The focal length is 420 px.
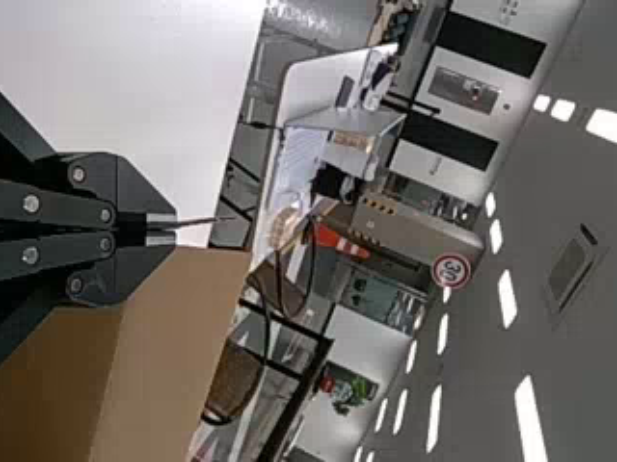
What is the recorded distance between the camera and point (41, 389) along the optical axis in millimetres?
262

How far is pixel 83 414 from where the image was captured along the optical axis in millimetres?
258

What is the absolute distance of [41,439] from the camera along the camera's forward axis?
0.265 meters

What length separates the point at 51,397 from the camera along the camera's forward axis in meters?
0.261

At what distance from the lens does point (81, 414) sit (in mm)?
258

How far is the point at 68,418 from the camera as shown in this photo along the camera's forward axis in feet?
0.852

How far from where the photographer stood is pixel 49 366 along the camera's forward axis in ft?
0.848

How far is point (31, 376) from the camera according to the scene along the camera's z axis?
0.861 feet
